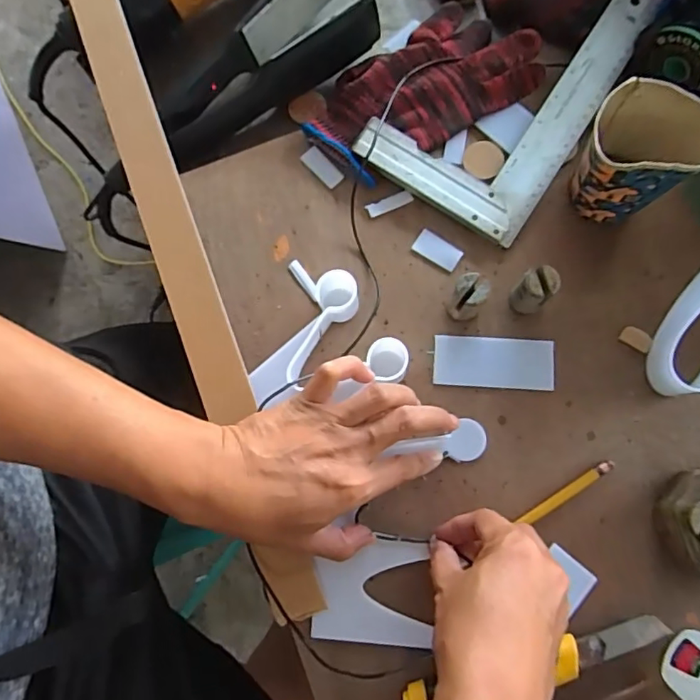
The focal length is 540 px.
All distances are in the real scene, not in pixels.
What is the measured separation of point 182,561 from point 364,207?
940mm

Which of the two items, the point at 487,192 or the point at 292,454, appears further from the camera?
the point at 487,192

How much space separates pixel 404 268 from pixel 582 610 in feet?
0.941

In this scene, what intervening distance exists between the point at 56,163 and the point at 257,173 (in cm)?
107.8

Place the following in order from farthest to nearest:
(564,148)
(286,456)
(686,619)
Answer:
(564,148)
(686,619)
(286,456)

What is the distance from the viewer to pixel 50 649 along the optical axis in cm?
35.7

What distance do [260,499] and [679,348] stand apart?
31.2 centimetres

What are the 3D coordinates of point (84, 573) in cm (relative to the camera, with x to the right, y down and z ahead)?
(-19.4, 16.3, 40.2)

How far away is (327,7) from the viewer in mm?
496

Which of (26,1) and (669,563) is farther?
(26,1)

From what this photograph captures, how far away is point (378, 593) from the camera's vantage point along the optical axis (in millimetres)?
397

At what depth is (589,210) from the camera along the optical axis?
42.4cm

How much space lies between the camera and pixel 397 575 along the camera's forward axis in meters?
0.398

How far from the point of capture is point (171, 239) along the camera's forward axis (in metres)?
0.435

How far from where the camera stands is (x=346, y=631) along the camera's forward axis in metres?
0.393

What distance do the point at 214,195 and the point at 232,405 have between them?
0.181 metres

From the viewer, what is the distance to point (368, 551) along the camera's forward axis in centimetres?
40.1

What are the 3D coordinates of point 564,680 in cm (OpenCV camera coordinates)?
(14.7, 22.6, 36.9)

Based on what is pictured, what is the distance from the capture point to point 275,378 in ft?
1.419

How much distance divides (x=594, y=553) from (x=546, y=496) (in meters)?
0.052

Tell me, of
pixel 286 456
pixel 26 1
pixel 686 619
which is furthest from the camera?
pixel 26 1

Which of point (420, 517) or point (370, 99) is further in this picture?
point (370, 99)

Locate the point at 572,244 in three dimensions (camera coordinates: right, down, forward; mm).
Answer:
(180, -85, 434)
